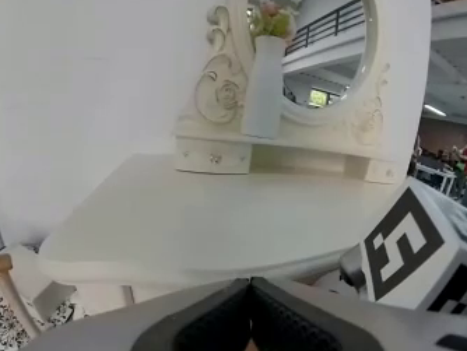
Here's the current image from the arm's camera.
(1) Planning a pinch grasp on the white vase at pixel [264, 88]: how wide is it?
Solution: 8.0 centimetres
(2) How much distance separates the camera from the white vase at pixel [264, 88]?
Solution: 47.0 centimetres
